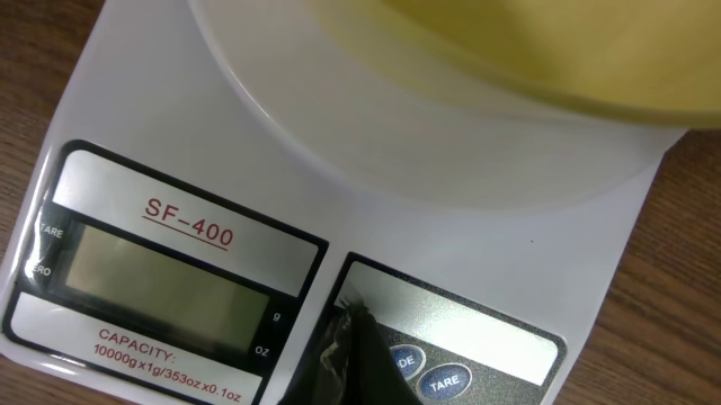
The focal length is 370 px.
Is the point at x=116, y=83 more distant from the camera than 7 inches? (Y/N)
N
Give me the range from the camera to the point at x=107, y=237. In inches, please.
3.6 inches
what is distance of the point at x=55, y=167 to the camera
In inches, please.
3.5 inches
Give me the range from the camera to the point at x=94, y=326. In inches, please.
3.7 inches
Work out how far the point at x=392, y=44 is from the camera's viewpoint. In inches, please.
3.2 inches
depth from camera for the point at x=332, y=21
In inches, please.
3.1 inches
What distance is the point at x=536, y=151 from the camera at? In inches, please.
3.3 inches
